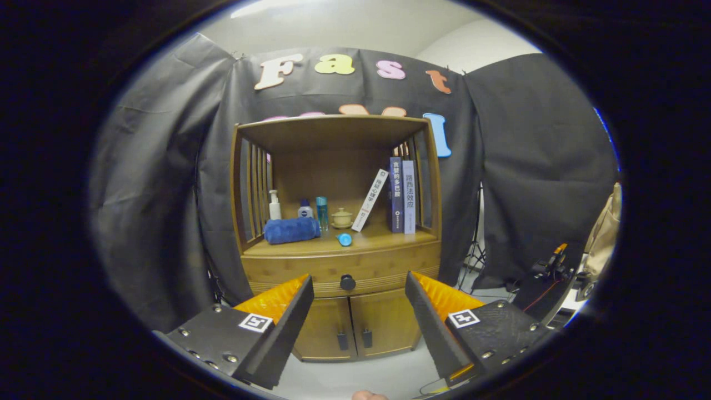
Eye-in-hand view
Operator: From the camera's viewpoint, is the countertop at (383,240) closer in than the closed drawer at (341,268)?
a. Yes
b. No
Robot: b
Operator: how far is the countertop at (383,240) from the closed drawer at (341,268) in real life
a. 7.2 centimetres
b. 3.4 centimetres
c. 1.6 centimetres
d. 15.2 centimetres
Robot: d
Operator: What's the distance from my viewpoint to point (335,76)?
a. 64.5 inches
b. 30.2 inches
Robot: b
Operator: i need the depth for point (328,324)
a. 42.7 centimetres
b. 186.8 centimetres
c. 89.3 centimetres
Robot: a
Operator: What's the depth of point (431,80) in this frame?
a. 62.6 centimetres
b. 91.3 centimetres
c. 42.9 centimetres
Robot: b
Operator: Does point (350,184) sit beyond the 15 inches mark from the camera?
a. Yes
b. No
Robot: a
